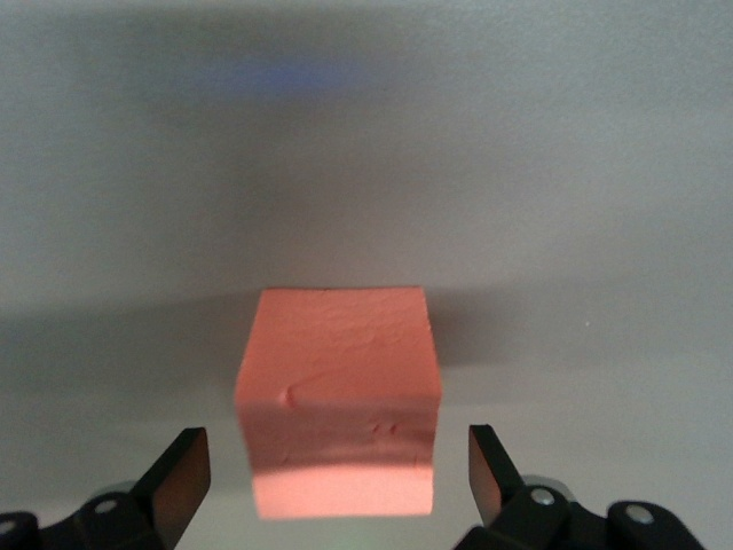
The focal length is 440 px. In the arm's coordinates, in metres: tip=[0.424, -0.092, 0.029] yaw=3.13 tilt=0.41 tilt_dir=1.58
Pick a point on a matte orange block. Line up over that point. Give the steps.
Matte orange block: pixel (343, 401)
Going straight down, the gripper lands at: (340, 438)
Error right in the image: about 0.004 m
Error up in the image: about 0.036 m
Image right, in the arm's axes = (cos(yaw), sin(yaw)) = (cos(3.13), sin(3.13)) = (-1.000, 0.012)
Image up, in the arm's axes = (-sin(yaw), cos(yaw)) = (-0.012, -1.000)
Move = error right * image right + error up * image up = 0.004 * (-1.000, 0.012) + 0.036 * (-0.012, -1.000) = (-0.004, -0.036) m
Target = tip + move = (0.424, -0.092) + (-0.004, -0.036) = (0.420, -0.128) m
Length of the move = sqrt((-0.004)^2 + (-0.036)^2) = 0.036 m
Lined up before moving (within 0.02 m)? 0.036 >= 0.02, so no
